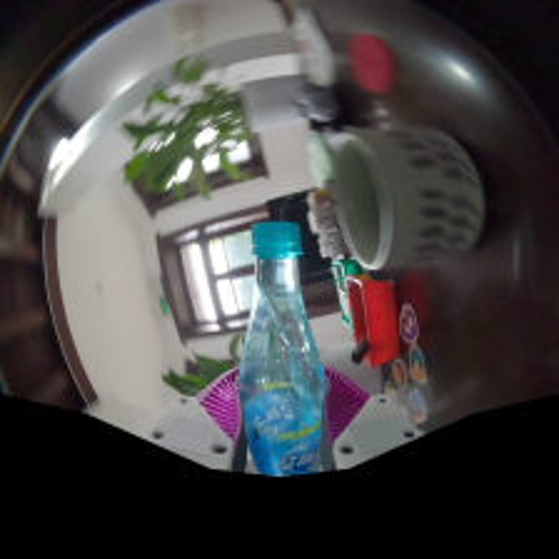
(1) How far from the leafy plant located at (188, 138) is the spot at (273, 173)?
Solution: Estimated: 10.1 feet.
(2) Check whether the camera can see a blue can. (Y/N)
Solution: N
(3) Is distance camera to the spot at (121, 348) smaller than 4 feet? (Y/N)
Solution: N
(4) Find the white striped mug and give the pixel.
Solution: (400, 195)
